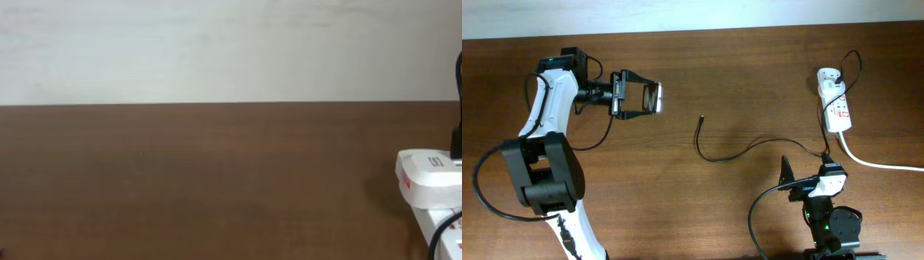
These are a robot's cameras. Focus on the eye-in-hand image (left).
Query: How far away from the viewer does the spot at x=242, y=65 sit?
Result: 60.7 cm
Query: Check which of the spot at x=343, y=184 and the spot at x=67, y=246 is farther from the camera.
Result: the spot at x=343, y=184
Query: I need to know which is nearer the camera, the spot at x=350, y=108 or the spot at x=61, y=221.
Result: the spot at x=61, y=221
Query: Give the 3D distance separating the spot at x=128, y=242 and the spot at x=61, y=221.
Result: 8.1 cm
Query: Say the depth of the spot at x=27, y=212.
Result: 40.8 cm
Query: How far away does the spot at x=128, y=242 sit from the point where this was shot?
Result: 36.2 cm
